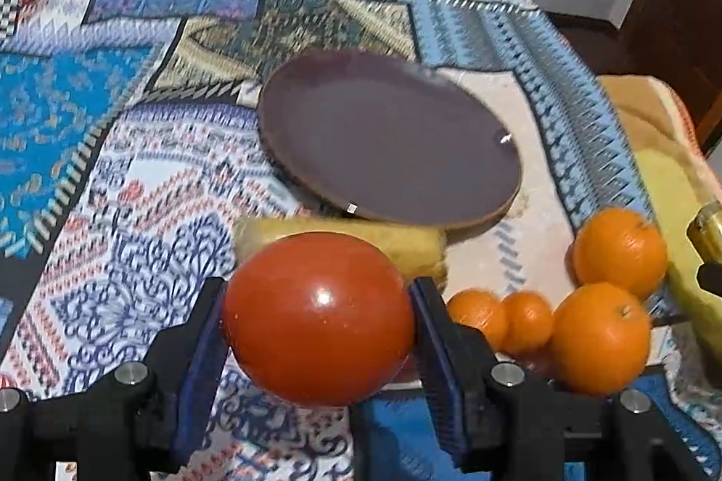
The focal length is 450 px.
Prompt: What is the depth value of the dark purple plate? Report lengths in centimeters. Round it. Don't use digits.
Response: thirty-two centimetres

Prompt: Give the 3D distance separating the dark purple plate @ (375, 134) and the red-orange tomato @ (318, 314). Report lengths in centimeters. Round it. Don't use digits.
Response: twenty-three centimetres

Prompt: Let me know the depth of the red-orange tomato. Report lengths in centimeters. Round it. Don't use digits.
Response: ten centimetres

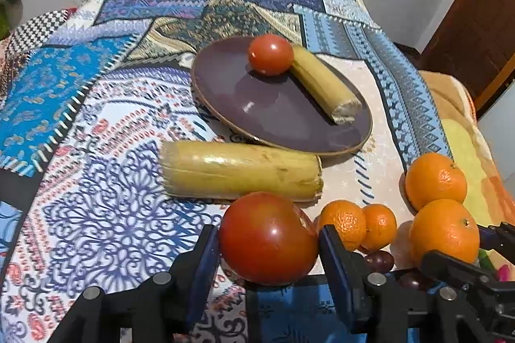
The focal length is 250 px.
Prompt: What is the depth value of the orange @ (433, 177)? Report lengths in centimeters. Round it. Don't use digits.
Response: nineteen centimetres

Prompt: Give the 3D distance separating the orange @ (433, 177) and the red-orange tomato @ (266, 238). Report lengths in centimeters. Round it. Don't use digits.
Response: seventeen centimetres

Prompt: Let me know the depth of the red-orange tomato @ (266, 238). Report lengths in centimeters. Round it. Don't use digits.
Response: ten centimetres

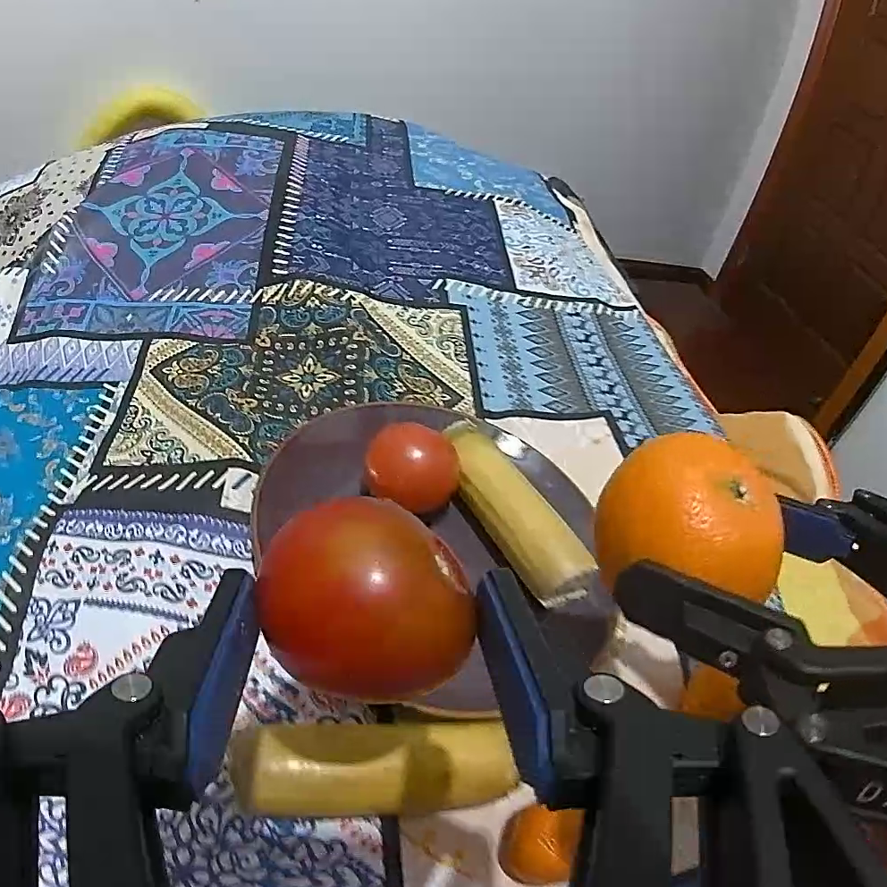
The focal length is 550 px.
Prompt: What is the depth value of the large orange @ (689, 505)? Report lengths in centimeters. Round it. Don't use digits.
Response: thirteen centimetres

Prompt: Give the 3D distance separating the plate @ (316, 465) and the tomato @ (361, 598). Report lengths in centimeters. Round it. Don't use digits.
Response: nineteen centimetres

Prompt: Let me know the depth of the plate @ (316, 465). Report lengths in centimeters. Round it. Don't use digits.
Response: twenty-nine centimetres

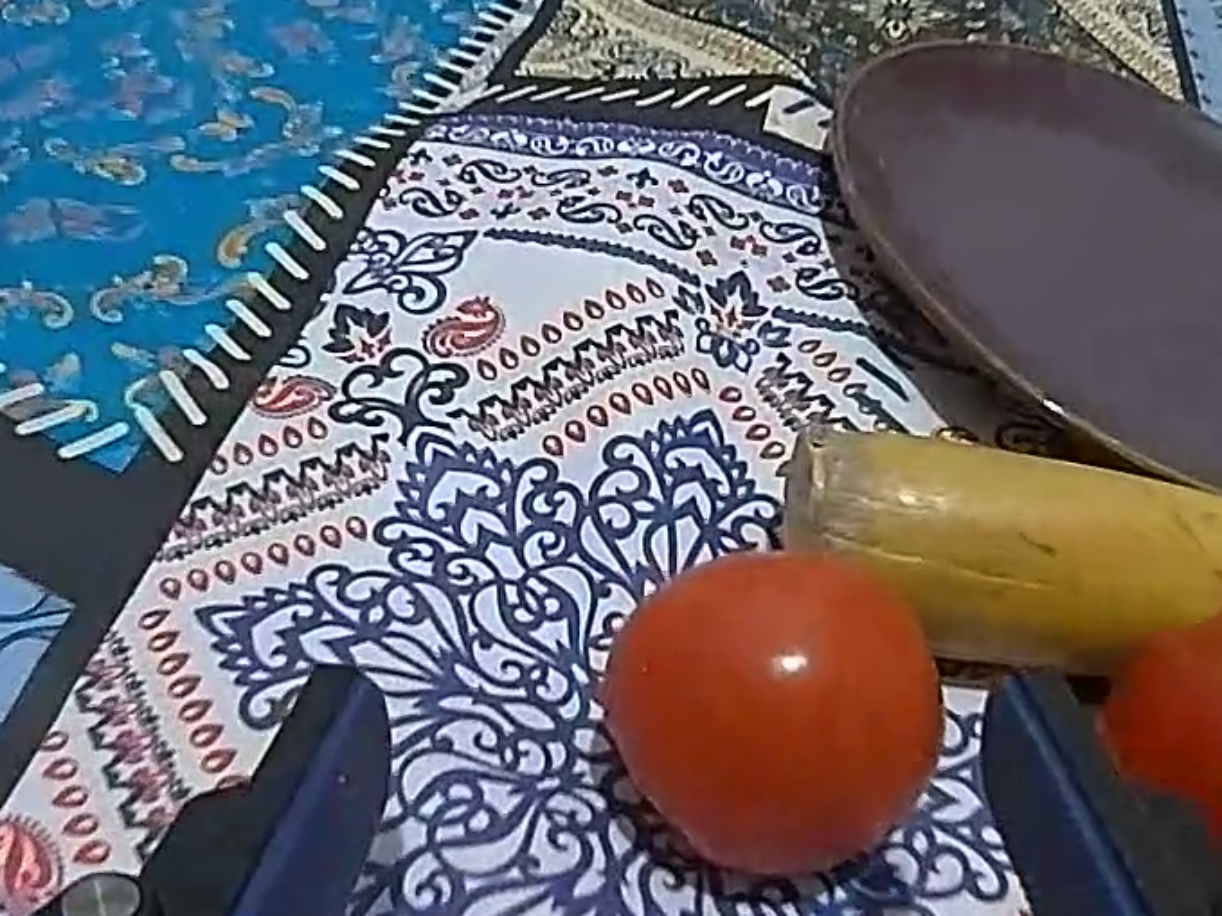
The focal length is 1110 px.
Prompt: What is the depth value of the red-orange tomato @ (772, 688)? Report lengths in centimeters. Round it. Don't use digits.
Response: fourteen centimetres

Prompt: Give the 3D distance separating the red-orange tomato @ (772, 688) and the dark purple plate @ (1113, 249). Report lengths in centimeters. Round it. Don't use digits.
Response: twenty centimetres

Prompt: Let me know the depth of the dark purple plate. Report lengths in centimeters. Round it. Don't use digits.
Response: twenty-nine centimetres

